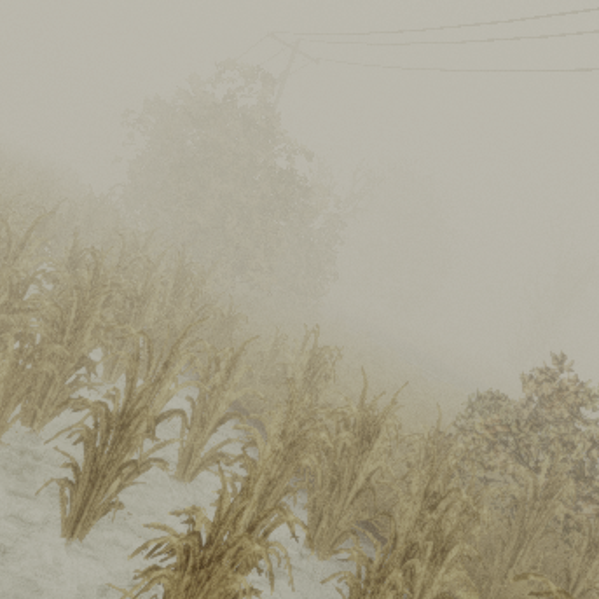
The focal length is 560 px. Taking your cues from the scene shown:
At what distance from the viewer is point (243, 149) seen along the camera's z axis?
19.2m

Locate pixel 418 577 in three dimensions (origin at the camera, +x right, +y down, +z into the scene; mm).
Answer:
(1028, 2342, 4636)

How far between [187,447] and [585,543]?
4529mm

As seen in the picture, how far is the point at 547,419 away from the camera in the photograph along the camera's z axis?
7.61 meters

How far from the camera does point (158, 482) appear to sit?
6.52 meters

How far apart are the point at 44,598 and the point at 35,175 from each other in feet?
63.5

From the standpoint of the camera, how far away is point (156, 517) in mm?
5826

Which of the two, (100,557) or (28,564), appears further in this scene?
(100,557)

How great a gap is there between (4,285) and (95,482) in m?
3.18

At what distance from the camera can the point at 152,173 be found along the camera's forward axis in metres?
23.7

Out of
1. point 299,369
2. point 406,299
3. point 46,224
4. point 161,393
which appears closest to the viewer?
point 161,393

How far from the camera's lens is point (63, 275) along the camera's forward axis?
750cm

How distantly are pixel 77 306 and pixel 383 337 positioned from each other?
2484cm

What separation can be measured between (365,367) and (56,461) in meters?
10.1

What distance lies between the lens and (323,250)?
25.9 m

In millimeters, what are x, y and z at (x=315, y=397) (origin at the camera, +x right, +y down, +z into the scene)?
(292, 1453, 8365)

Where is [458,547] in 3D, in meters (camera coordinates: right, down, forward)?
(1.34, 2.06, 4.51)

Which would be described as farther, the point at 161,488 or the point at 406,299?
the point at 406,299

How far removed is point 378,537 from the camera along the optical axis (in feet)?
22.5

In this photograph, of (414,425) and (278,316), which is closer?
(414,425)

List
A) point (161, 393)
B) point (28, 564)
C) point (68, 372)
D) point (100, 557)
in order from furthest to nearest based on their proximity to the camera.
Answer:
1. point (68, 372)
2. point (161, 393)
3. point (100, 557)
4. point (28, 564)
